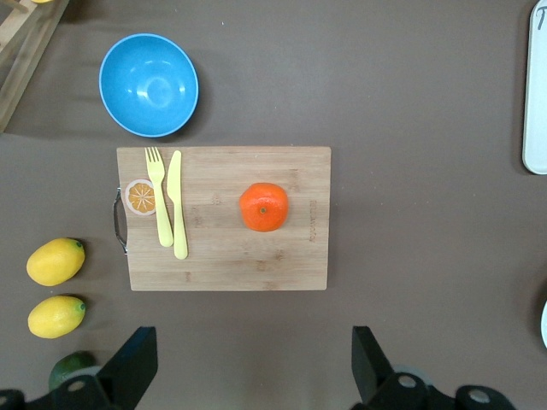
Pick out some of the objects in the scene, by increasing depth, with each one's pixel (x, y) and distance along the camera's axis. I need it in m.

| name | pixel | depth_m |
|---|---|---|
| wooden crate | [26, 32] | 0.436 |
| orange tangerine | [264, 207] | 0.467 |
| blue bowl | [149, 85] | 0.483 |
| yellow lemon | [58, 260] | 0.496 |
| yellow fork | [155, 168] | 0.504 |
| yellow knife | [173, 184] | 0.511 |
| orange slice | [139, 199] | 0.514 |
| yellow lemon | [56, 316] | 0.514 |
| green avocado | [61, 371] | 0.540 |
| wooden cutting board | [224, 254] | 0.540 |

